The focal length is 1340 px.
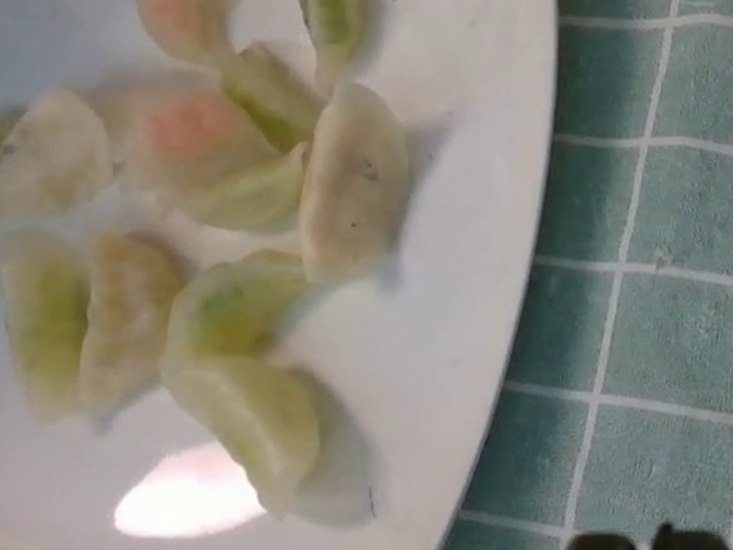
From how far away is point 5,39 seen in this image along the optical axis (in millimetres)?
511

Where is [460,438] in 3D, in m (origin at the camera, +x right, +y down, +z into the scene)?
(0.026, 0.047, 0.384)

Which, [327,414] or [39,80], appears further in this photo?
[39,80]

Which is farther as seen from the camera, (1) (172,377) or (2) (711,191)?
(1) (172,377)

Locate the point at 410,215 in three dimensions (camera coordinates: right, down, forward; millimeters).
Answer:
(14, -19, 426)

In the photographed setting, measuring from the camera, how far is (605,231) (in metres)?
0.40

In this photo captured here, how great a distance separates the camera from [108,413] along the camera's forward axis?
0.45 m

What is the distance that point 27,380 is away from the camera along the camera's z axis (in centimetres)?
45.4

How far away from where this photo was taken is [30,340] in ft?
1.48

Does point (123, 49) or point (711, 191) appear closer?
point (711, 191)

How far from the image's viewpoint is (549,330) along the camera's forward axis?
397mm

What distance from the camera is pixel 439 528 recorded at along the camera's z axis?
1.225 feet

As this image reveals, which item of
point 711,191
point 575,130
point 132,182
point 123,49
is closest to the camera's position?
point 711,191

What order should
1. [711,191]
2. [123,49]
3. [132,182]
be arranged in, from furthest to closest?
1. [123,49]
2. [132,182]
3. [711,191]

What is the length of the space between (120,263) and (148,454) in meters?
0.06

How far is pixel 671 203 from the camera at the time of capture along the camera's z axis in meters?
0.39

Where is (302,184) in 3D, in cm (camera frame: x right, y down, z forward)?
(-2.0, -2.9, 43.1)

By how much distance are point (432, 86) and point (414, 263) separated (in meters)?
0.06

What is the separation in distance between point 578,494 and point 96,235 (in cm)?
18.9

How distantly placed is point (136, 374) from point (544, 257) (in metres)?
0.14

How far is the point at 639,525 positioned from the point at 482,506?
0.05m

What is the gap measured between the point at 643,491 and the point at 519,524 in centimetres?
3.8

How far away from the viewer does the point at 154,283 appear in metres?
0.45
